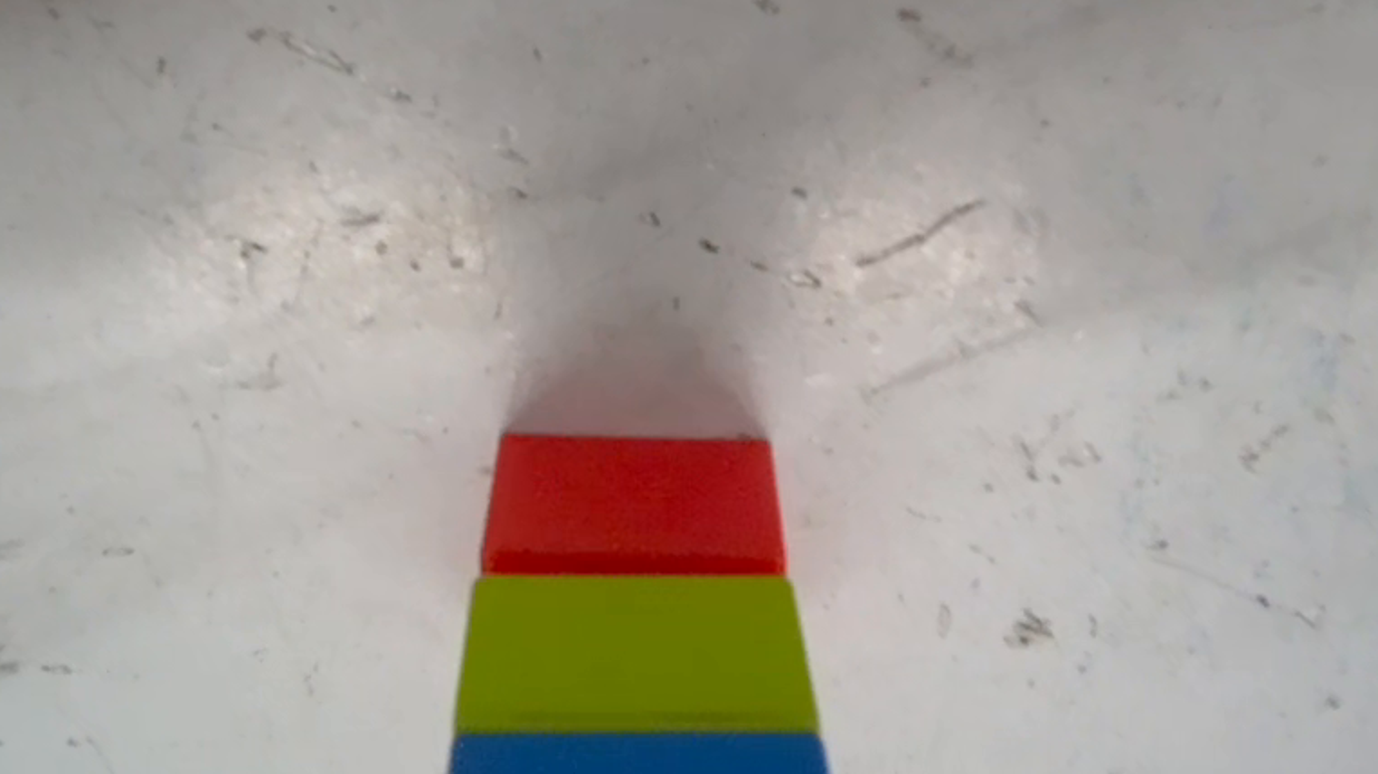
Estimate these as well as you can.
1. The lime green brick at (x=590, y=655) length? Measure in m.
0.030
